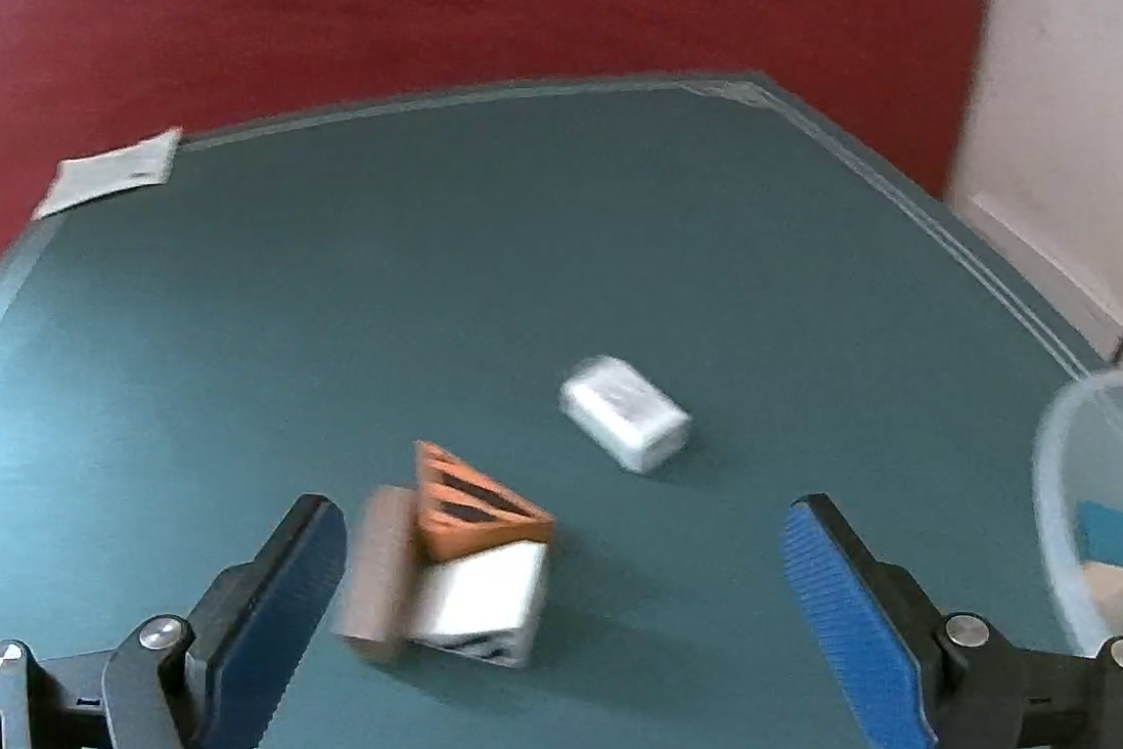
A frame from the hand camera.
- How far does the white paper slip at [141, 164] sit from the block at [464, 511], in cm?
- 50.2 cm.
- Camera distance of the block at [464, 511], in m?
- 0.205 m.
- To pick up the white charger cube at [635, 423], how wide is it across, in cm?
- 3.2 cm.
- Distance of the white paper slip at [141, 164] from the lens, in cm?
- 48.3 cm.
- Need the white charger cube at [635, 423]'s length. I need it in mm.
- 52 mm.
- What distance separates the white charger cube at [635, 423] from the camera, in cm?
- 24.7 cm.
